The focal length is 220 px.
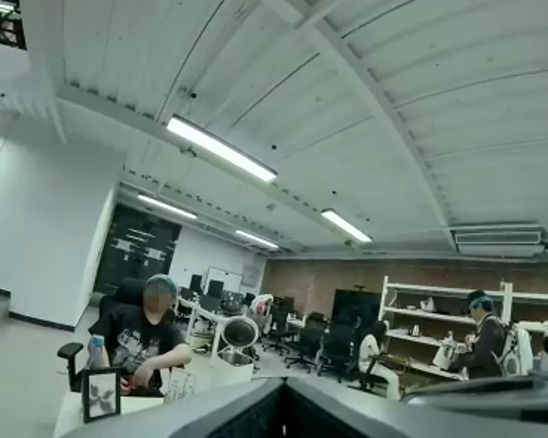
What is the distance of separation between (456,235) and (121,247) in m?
6.571

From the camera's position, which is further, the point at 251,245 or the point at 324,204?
the point at 251,245

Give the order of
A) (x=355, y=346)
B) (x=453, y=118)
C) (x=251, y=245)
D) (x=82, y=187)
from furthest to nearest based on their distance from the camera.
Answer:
(x=251, y=245) > (x=355, y=346) > (x=82, y=187) > (x=453, y=118)

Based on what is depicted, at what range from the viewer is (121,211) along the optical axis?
15.707 ft

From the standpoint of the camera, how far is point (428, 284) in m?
3.514

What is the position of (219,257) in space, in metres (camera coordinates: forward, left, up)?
(5.155, 1.298, -0.880)

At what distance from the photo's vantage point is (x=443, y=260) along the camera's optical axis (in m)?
3.533

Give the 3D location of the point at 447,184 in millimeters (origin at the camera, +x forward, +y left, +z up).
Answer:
(2330, -2056, 502)

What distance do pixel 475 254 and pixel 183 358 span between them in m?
4.502

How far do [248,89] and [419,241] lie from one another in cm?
383.0

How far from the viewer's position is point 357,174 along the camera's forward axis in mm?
2738

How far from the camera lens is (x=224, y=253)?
522.9 centimetres

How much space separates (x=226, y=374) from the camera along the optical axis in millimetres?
560

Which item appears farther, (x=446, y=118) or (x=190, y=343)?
(x=190, y=343)

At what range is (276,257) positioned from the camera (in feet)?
20.167

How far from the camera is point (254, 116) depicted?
226.6cm

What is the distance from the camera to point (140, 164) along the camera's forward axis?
362.7 cm

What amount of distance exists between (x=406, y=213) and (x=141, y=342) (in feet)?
11.991

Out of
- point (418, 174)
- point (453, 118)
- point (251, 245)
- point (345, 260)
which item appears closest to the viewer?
point (453, 118)

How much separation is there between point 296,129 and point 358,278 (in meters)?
3.533

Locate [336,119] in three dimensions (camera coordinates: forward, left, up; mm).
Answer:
(2058, -567, 947)

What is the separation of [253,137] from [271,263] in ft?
14.857

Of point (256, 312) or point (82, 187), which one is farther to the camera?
point (256, 312)
